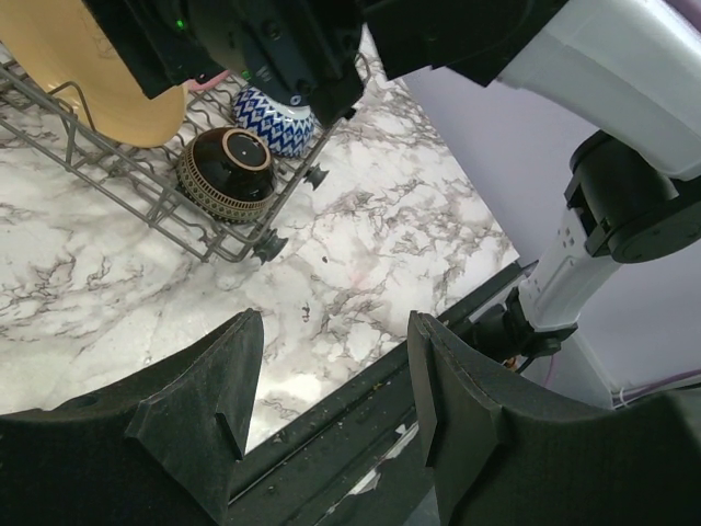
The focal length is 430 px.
> how much further forward from the gripper tips to the blue-white bowl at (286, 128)
16 inches
> how much further forward from the gripper tips to the tan plate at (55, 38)
13 inches
> How far left/right must the TCP travel to sit in line with the blue-white bowl?
left 3 inches
> how much left or right till im lined up with the tan plate
left 11 inches
